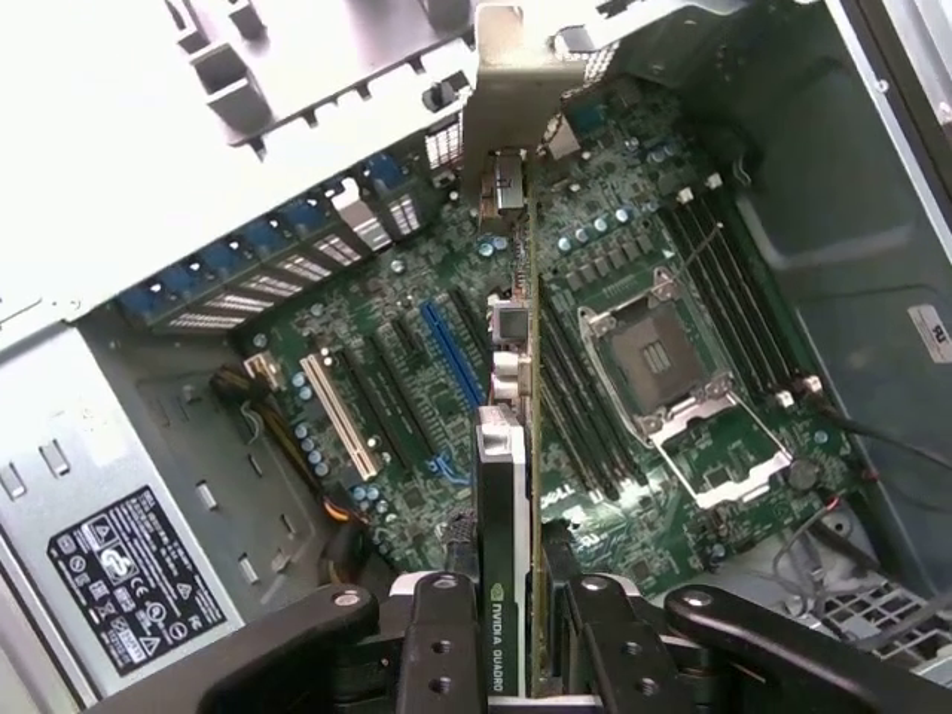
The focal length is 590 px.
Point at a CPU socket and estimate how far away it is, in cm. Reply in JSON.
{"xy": [661, 363], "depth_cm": 38.2}
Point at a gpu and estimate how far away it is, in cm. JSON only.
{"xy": [503, 491], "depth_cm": 13.4}
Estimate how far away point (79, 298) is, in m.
0.23
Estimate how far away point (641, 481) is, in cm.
37.5
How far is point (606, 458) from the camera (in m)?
0.38
